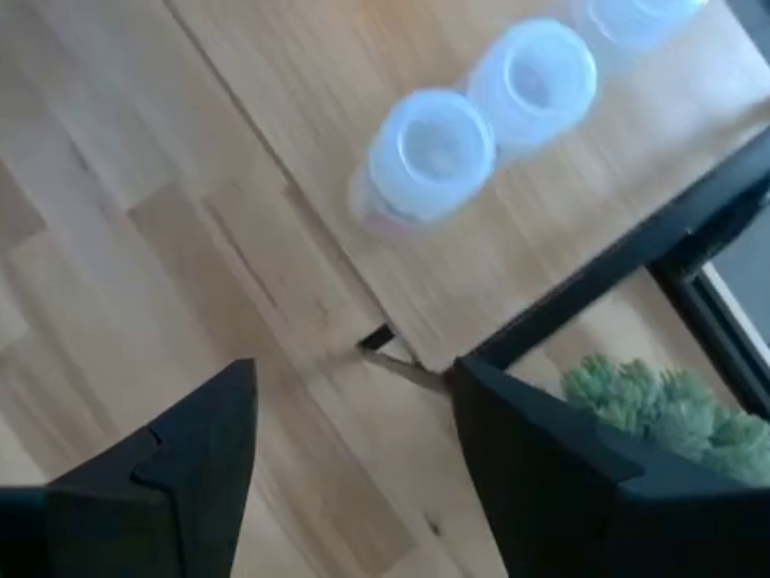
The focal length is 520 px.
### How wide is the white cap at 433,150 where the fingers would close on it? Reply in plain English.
Looks like 3.5 cm.

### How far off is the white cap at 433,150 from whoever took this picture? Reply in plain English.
I'd estimate 14.8 cm.

